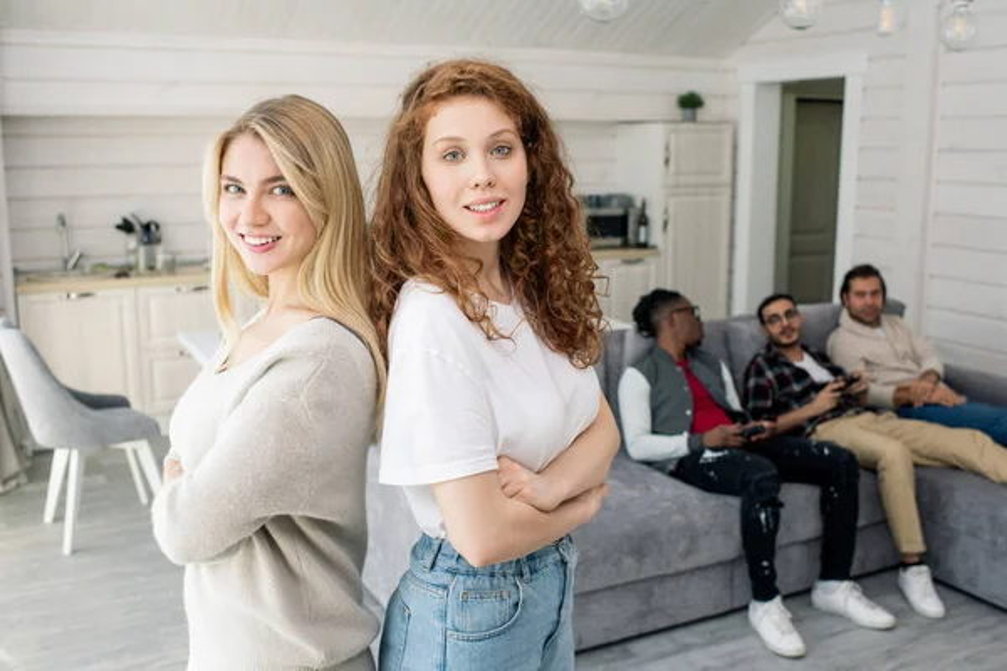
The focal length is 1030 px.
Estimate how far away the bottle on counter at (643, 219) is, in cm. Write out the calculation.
Edge pixels: (643, 197), (643, 247)
True size: about 34.1 cm
Size in the image = 247 - 197 = 50 px
Distance = focal length * true size / size in the image = 1030 * 34.1 / 50 = 702.5 cm
